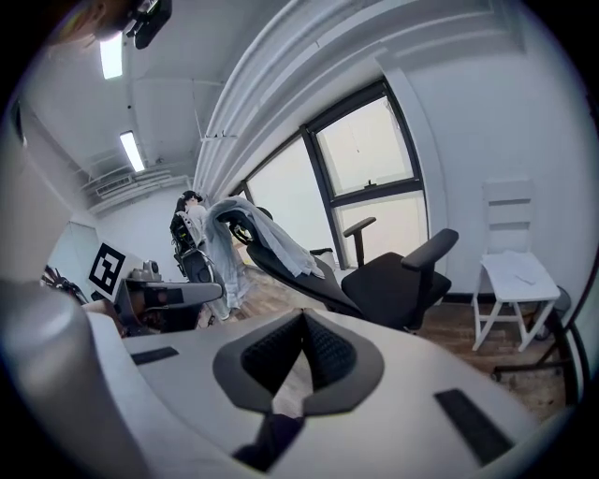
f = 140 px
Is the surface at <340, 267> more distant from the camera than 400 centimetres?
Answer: no
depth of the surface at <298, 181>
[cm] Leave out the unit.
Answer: 166
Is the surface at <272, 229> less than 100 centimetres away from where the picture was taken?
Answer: yes
